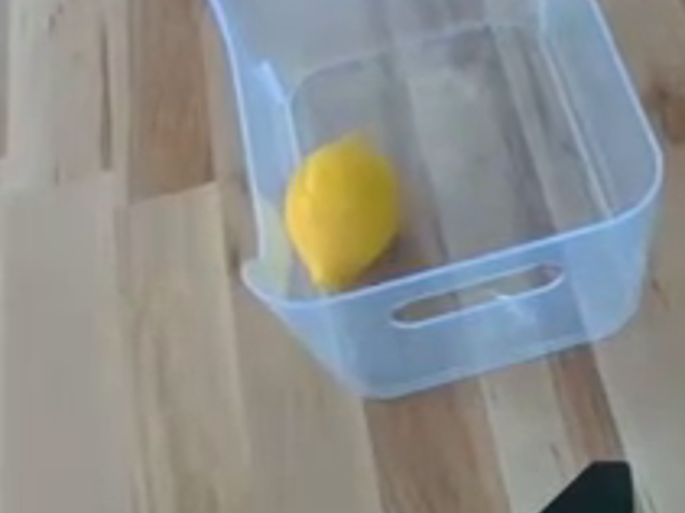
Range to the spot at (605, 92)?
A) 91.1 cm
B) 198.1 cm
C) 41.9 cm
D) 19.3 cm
C) 41.9 cm
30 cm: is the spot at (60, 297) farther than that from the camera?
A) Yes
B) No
A) Yes
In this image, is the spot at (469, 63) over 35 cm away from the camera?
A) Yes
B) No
A) Yes
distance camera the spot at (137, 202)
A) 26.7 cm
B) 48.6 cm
B) 48.6 cm
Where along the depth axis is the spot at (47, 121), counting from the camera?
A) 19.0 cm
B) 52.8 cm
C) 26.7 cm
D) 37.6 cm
B) 52.8 cm
